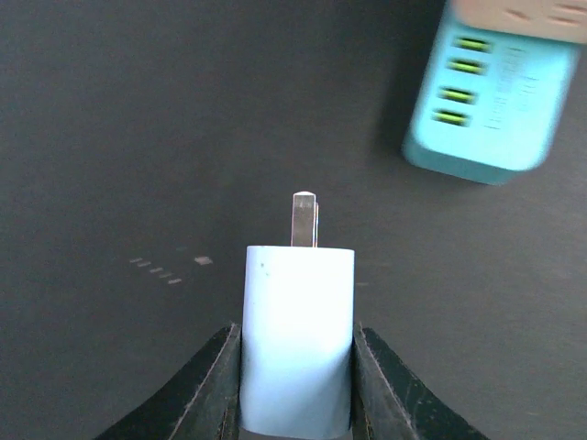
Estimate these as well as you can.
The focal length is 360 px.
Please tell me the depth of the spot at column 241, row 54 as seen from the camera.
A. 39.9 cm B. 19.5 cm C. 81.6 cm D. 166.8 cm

B. 19.5 cm

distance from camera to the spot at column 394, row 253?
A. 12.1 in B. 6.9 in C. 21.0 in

B. 6.9 in

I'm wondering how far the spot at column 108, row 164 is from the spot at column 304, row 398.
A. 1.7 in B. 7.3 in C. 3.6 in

B. 7.3 in

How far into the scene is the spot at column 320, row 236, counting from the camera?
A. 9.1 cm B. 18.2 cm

B. 18.2 cm

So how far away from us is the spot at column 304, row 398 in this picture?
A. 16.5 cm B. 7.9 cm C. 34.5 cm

B. 7.9 cm

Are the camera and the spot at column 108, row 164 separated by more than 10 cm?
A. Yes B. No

A. Yes

